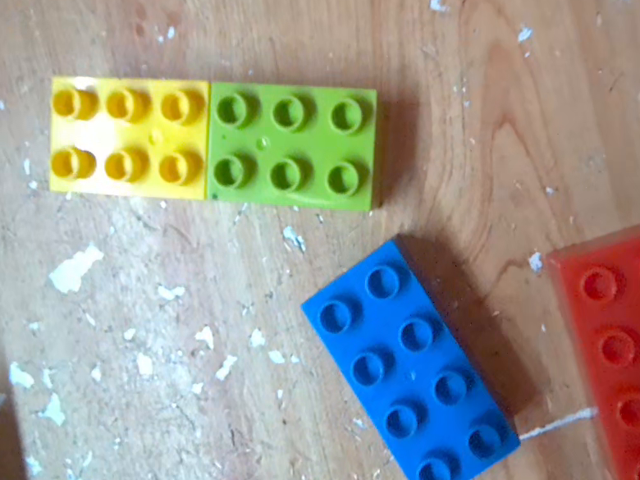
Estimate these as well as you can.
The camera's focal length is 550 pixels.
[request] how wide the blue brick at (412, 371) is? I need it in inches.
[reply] 1.3 inches
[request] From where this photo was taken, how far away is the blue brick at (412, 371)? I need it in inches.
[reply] 6.2 inches
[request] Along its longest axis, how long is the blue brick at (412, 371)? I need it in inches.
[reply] 2.6 inches
